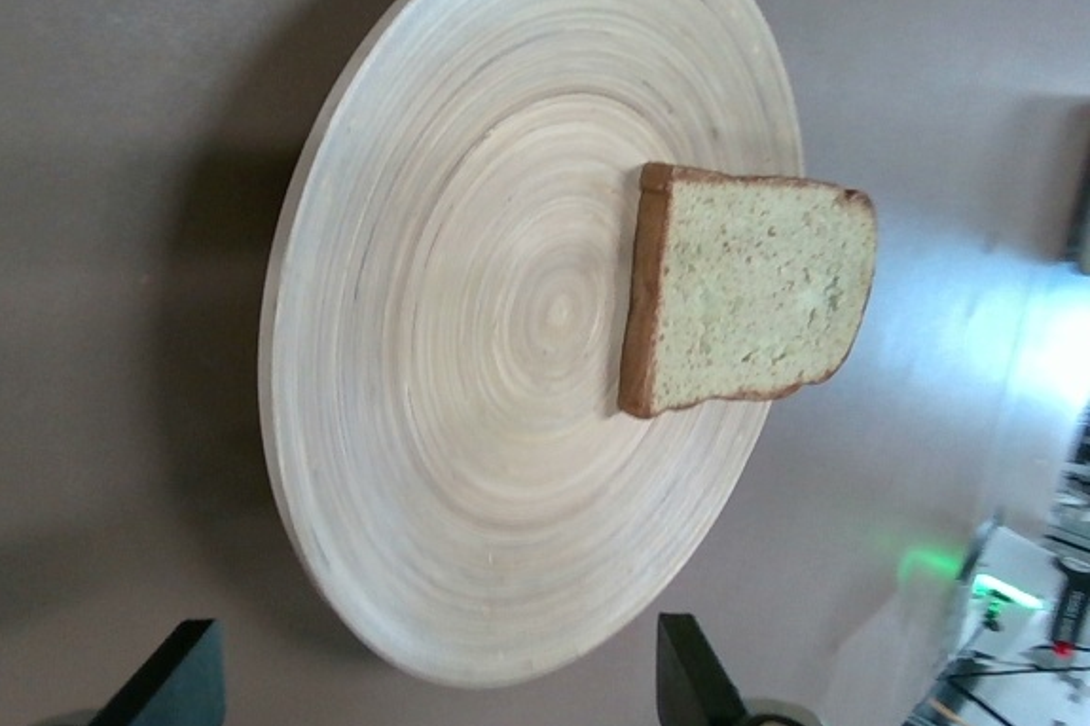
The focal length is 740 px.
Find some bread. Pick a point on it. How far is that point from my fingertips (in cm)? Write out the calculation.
Where the fingertips would meet: pixel (443, 631), depth ≈ 16.4 cm
Bread: pixel (755, 268), depth ≈ 34.6 cm
Forward = object depth - fingertip depth = 34.6 - 16.4 = 18.2 cm
Right of the fingertips ≈ 13.6 cm
Down from the fingertips ≈ -10.2 cm
Straight-line distance = sqrt(forward^2 + right^2 + down^2) = sqrt(18.2^2 + 13.6^2 + (-10.2)^2) = 24.9 cm
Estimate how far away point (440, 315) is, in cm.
26.7
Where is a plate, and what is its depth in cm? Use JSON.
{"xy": [486, 520], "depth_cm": 30.1}
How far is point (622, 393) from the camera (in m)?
0.35
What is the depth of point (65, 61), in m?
0.18
